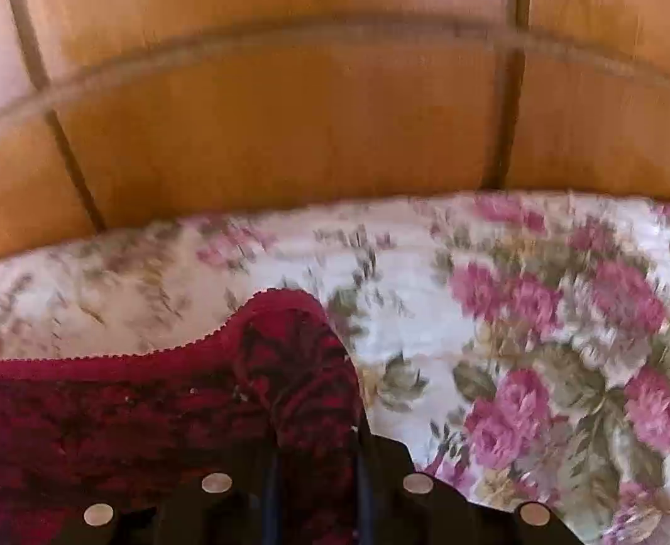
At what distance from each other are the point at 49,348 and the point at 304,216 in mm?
209

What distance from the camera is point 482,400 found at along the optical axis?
177mm

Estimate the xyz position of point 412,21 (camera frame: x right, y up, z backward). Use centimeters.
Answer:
(6.2, 19.6, -25.0)

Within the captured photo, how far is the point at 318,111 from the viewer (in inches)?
11.85

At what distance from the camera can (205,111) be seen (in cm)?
29.1

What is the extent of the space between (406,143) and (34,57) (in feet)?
1.148

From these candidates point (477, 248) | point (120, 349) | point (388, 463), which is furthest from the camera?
point (477, 248)

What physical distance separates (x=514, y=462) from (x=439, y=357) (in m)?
0.069

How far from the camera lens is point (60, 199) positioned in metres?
0.328

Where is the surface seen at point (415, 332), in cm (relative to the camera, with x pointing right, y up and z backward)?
(4.5, -3.2, -20.7)

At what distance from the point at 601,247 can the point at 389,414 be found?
0.223 meters

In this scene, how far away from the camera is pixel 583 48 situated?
0.817ft

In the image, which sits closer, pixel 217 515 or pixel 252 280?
pixel 217 515

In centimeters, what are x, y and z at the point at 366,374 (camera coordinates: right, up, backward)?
(1.6, -5.1, -19.0)

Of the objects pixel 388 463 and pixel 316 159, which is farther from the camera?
pixel 316 159

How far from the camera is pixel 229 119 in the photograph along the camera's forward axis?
0.299 meters

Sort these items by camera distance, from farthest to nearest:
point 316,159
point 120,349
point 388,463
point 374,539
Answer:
1. point 316,159
2. point 120,349
3. point 388,463
4. point 374,539

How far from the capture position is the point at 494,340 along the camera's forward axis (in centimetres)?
20.2

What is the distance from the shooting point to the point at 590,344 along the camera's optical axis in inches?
7.77

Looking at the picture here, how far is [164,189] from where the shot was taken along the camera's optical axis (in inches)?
13.30

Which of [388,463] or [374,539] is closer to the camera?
[374,539]

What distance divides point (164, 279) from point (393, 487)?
0.218 m

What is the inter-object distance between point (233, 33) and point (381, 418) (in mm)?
284
